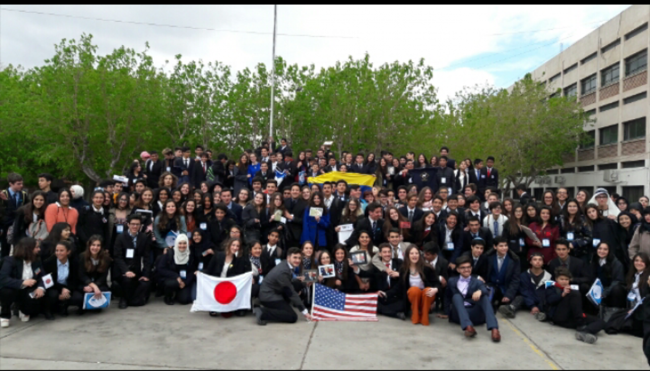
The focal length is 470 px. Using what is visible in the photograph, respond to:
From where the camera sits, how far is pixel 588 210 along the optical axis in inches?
344

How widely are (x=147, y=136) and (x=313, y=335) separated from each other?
22517mm

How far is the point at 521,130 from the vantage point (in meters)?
34.5

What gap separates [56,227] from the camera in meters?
7.71

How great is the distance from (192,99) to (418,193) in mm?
20132

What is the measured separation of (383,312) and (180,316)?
128 inches

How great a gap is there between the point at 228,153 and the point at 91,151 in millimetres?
7800

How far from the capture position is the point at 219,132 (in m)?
27.6

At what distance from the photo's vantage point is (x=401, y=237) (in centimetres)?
841

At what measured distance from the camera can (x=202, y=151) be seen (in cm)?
1279

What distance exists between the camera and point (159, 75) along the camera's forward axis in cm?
2878

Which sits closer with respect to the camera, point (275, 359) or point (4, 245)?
point (275, 359)

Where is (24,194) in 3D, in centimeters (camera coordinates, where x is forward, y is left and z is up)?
(885, 563, -17)

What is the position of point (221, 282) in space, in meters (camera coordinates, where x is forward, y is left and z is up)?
(7.59, 1.66, -1.56)

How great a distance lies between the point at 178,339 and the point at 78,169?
28024 millimetres

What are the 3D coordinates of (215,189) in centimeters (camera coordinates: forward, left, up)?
(1027, 238, -9)

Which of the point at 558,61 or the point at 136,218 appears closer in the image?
the point at 136,218

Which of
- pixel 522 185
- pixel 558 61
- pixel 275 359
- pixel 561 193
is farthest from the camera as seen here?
pixel 558 61

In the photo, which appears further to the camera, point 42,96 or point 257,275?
point 42,96

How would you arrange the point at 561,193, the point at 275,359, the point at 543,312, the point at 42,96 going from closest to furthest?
the point at 275,359 → the point at 543,312 → the point at 561,193 → the point at 42,96

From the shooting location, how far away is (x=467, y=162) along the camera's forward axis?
12.6 m

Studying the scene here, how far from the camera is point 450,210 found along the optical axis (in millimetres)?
9094

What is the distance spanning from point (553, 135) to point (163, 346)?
35.9 metres
